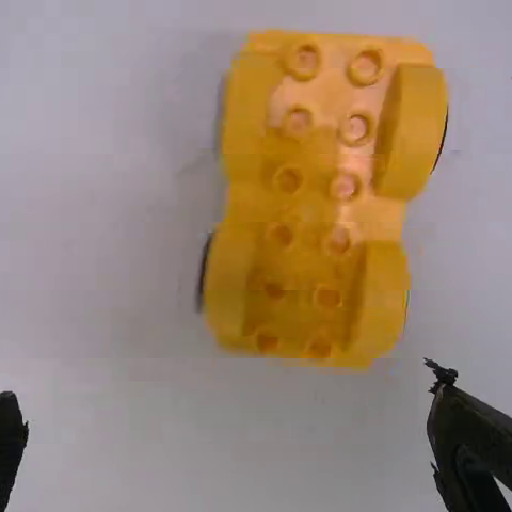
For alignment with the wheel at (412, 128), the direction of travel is right.
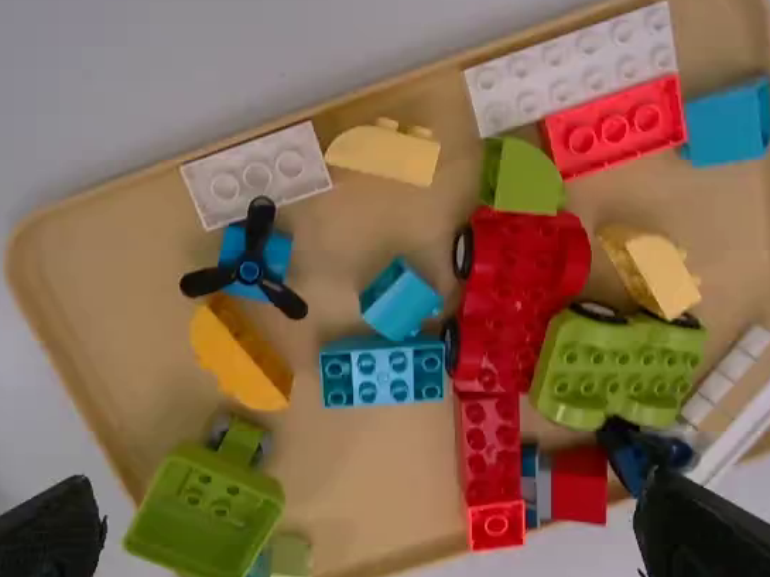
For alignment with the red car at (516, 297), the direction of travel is right.
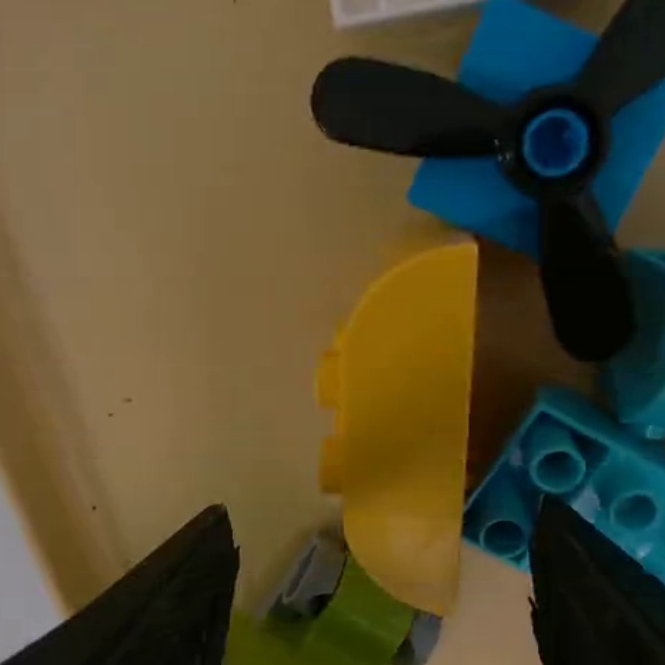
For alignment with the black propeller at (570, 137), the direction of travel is right.
